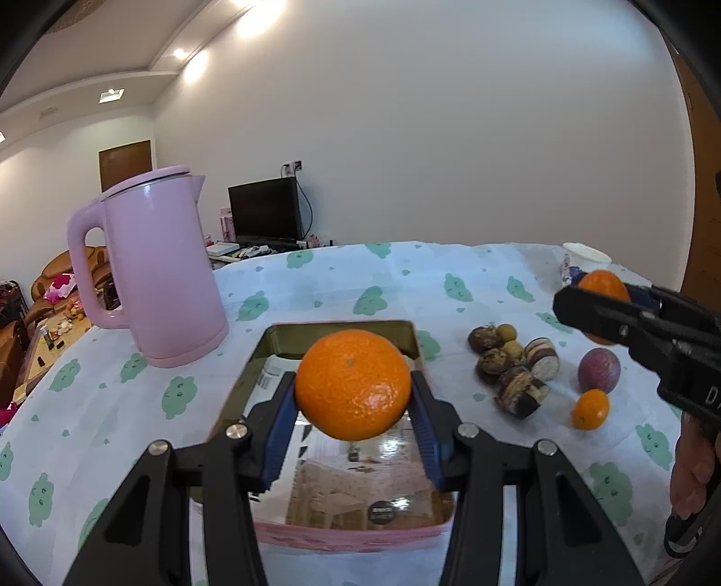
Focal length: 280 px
the spot at pixel (x=551, y=189) camera depth (inches) = 38
depth at the tall pink kettle at (x=158, y=266) (inches) = 10
distance from camera to the shallow pink-sided tin tray at (x=352, y=534) (inches) = 4
closer to viewer the spot at pixel (x=538, y=481) vs the spot at pixel (x=544, y=289) = spot at pixel (x=538, y=481)
